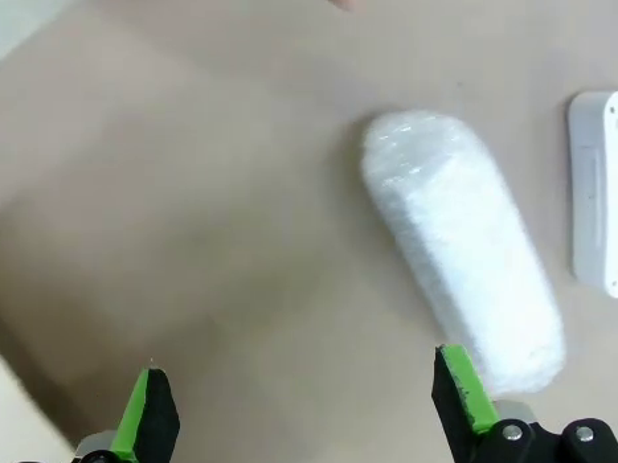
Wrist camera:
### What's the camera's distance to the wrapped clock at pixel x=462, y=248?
8.9 in

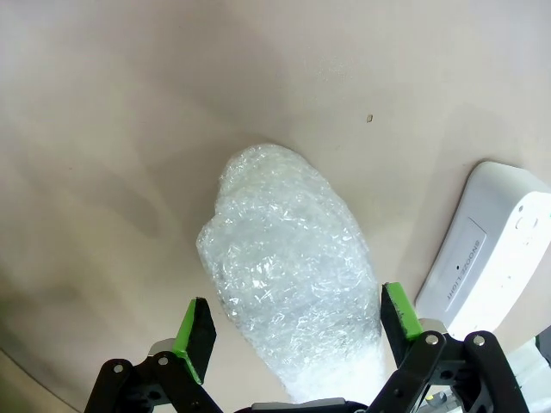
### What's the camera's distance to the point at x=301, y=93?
5.5 in

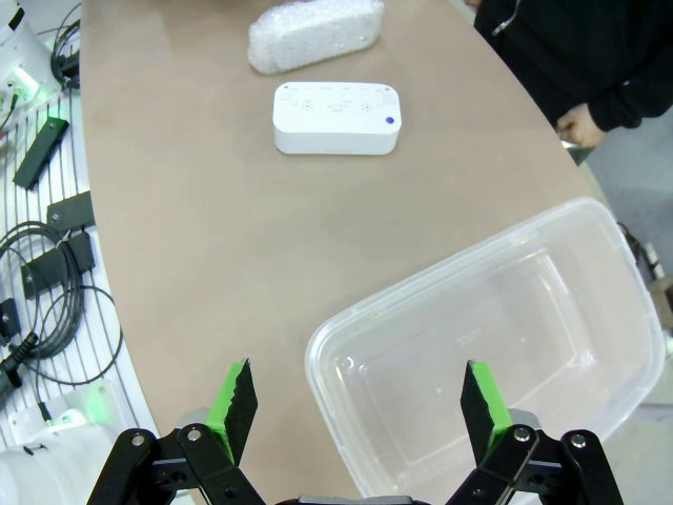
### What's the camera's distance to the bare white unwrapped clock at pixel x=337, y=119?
15.0 in

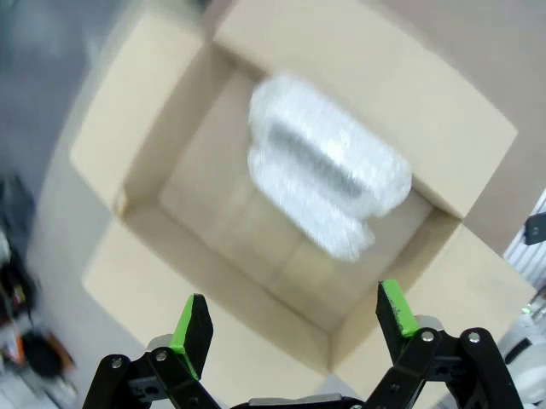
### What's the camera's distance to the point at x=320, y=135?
10.9 in

